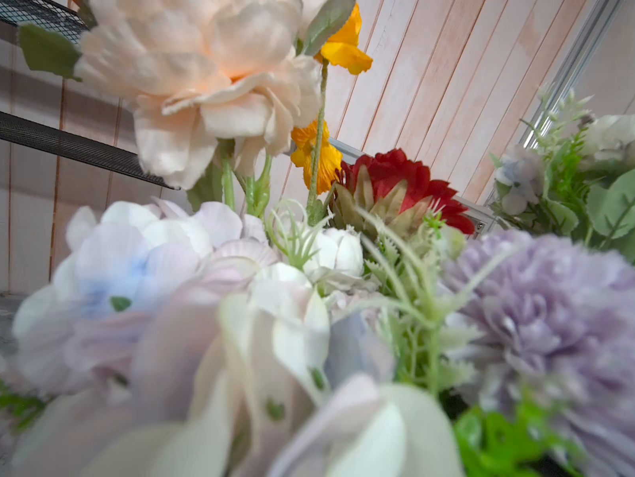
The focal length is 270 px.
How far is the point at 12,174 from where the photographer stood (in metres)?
0.39

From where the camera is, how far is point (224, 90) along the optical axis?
8.8 cm

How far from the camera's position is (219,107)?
0.293 feet

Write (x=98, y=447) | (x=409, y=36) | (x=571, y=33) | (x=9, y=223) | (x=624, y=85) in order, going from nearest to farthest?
(x=98, y=447), (x=9, y=223), (x=409, y=36), (x=624, y=85), (x=571, y=33)

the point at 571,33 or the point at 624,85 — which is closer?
the point at 624,85

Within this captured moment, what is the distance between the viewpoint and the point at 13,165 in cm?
38.6

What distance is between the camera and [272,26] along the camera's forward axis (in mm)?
86

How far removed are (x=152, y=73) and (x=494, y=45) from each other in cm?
74.4

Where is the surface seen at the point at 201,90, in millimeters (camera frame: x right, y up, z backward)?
(-38, 45, -88)

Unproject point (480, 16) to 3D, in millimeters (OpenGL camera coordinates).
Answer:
(330, 417, -555)

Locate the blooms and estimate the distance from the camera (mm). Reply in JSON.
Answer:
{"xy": [209, 82], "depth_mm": 88}

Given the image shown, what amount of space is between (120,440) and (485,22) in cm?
78.1

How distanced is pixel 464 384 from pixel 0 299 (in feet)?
2.04

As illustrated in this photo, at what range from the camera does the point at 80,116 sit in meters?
0.40

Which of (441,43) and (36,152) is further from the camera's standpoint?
(441,43)

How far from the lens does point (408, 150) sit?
2.000 ft

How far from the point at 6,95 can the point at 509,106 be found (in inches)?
36.89

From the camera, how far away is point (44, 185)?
40.7cm
